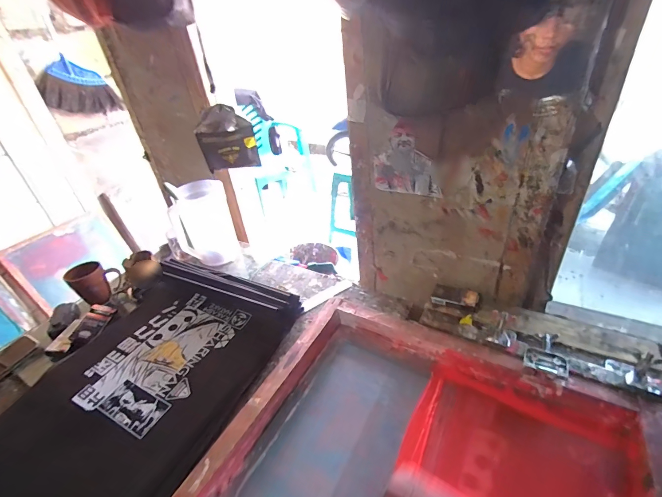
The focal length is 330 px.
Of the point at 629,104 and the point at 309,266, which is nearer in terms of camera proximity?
the point at 309,266

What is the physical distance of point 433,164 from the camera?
64.3 centimetres

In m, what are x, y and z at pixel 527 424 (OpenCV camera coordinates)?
(0.310, 0.276, 0.518)

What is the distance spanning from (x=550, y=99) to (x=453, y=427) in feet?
1.751

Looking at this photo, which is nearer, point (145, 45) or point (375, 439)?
point (375, 439)

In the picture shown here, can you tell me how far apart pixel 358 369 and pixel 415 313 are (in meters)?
0.201

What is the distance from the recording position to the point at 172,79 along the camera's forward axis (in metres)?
0.857

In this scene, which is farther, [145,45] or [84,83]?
[84,83]

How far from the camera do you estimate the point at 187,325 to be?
2.394ft

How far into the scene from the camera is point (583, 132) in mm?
567

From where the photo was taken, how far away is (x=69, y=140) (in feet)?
6.155

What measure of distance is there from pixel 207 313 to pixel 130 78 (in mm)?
778

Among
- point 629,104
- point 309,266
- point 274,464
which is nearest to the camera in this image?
point 274,464

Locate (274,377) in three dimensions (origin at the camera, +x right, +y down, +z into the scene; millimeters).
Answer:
(-99, 227, 580)

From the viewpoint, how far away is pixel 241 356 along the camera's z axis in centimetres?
65.0

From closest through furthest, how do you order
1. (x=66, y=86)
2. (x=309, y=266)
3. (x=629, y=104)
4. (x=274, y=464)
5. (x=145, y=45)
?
(x=274, y=464) → (x=145, y=45) → (x=309, y=266) → (x=629, y=104) → (x=66, y=86)

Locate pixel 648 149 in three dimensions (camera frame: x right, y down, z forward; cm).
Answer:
(142.0, -44.3, 146.9)

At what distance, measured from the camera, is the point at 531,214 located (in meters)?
0.603

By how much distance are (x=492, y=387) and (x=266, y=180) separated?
2.329 metres

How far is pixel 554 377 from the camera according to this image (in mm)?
513

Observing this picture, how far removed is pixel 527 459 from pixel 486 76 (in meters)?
0.562

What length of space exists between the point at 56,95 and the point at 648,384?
94.76 inches

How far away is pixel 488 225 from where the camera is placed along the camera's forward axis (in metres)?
0.647
